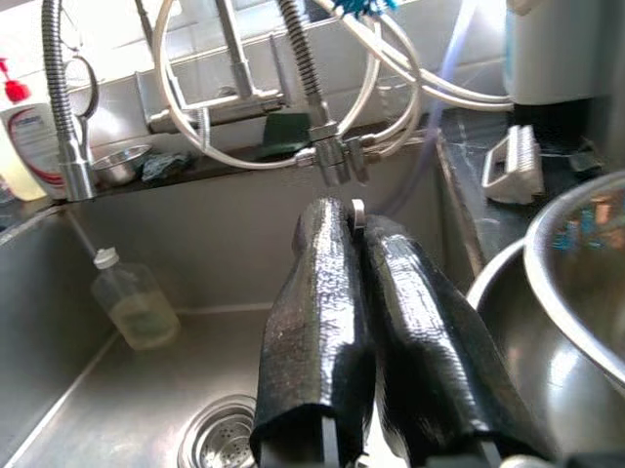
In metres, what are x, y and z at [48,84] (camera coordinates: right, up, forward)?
(-0.217, 0.119, 0.321)

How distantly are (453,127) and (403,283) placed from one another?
37.3 cm

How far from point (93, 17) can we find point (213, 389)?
1.778ft

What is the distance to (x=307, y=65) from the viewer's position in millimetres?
312

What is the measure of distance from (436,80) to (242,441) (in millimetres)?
442

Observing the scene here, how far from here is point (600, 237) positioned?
0.148 meters

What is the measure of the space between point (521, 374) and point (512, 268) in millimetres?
42

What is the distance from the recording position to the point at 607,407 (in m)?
0.120

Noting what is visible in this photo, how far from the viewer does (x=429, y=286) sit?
6.5cm

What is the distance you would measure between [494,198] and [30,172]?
60.7 centimetres

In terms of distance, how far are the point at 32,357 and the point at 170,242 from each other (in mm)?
226

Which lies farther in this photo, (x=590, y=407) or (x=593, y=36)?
(x=593, y=36)

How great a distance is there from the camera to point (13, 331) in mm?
487

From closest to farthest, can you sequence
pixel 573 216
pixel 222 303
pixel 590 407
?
1. pixel 590 407
2. pixel 573 216
3. pixel 222 303

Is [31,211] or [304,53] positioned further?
[31,211]

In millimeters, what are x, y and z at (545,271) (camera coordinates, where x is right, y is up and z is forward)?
(76, -14, 125)

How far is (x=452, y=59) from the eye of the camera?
0.403 metres

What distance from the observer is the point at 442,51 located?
1.358ft

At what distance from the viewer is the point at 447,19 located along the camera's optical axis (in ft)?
1.330

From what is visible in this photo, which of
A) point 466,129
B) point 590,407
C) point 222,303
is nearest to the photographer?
point 590,407

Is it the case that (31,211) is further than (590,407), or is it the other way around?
(31,211)

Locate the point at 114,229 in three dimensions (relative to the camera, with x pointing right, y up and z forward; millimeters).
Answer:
(-295, -2, 584)

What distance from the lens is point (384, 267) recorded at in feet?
0.231
